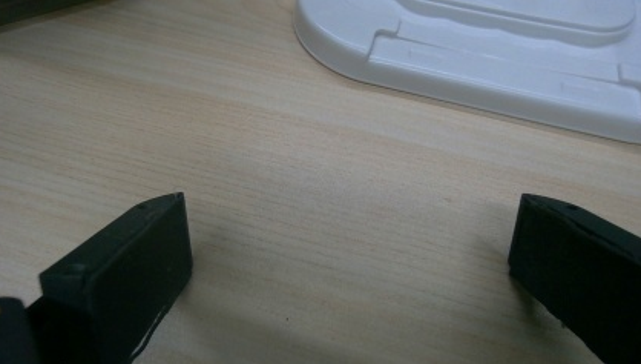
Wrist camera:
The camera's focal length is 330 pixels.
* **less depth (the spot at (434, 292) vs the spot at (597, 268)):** spot at (597, 268)
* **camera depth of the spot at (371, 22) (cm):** 12.8
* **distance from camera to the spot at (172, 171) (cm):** 11.1
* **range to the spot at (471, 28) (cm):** 13.2
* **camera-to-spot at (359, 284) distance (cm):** 9.4
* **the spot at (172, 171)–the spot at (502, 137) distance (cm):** 11.5
